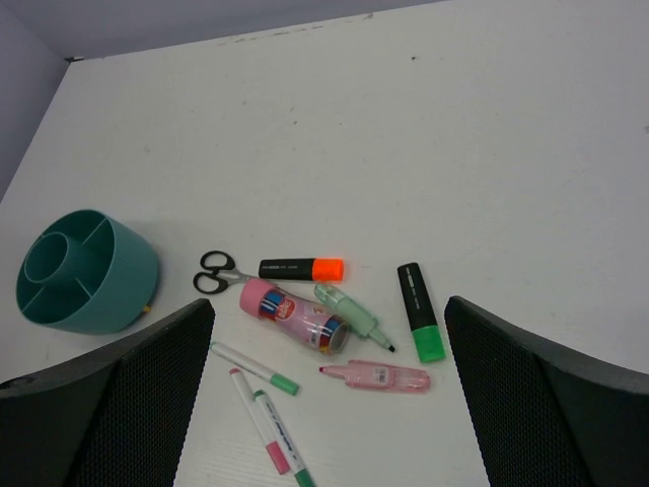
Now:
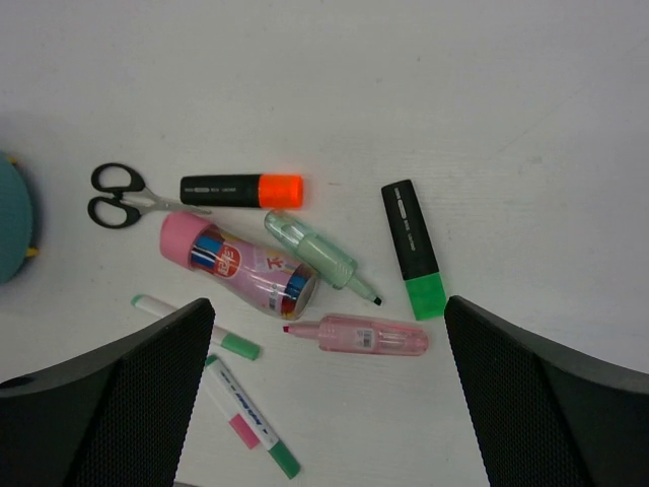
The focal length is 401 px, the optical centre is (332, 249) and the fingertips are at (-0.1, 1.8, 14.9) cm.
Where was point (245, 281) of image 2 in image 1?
[296, 323]
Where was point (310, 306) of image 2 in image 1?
[341, 354]
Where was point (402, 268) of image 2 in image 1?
[410, 322]
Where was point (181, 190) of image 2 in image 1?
[259, 268]
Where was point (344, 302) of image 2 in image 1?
[367, 351]
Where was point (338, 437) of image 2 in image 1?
[354, 465]
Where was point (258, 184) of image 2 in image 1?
[312, 264]
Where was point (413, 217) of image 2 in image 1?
[418, 286]
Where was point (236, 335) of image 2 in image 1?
[282, 375]
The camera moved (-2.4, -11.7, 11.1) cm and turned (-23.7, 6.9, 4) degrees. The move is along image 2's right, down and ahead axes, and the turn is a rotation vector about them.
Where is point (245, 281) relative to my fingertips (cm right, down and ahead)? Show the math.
Match in image 1: (296, 323)
Lens distortion: small
Without the rotation = (296, 323) rotated by (23.7, -6.9, -4) degrees = (245, 159)
Shift in y = 159 − 281 = -122 px
Pixels from centre = 159 − 249 = -90 px
Depth = (focal length × move down − pixels from centre × move ahead) / shift = (401 × (-11.7) − (-90) × 11.1) / (-122) = (-4691.7 − (-999)) / (-122) = -3692.7 / (-122) = 30.3 cm
Right of the camera = (x − centre x) × depth / focal length = (245 − 332) × 30.3 / 401 = -6.6 cm
Down from the camera = (y − centre y) × depth / focal length = (281 − 249) × 30.3 / 401 = 2.4 cm
Offset = (right, down, depth) − fingertips = (-6.6, 2.4, 30.3) − (-0.1, 1.8, 14.9) = (-6.5, 0.6, 15.4) cm
Between the fingers? no
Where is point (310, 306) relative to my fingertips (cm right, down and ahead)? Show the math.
Match in image 1: (341, 354)
Lens distortion: small
Without the rotation = (341, 354) rotated by (23.7, -6.9, -4) degrees = (294, 186)
Shift in y = 186 − 306 = -120 px
Pixels from centre = 186 − 249 = -63 px
Depth = (focal length × move down − pixels from centre × move ahead) / shift = (401 × (-11.7) − (-63) × 11.1) / (-120) = (-4691.7 − (-699.3)) / (-120) = -3992.4 / (-120) = 33.3 cm
Right of the camera = (x − centre x) × depth / focal length = (310 − 332) × 33.3 / 401 = -1.8 cm
Down from the camera = (y − centre y) × depth / focal length = (306 − 249) × 33.3 / 401 = 4.7 cm
Offset = (right, down, depth) − fingertips = (-1.8, 4.7, 33.3) − (-0.1, 1.8, 14.9) = (-1.7, 2.9, 18.4) cm
Between the fingers? no
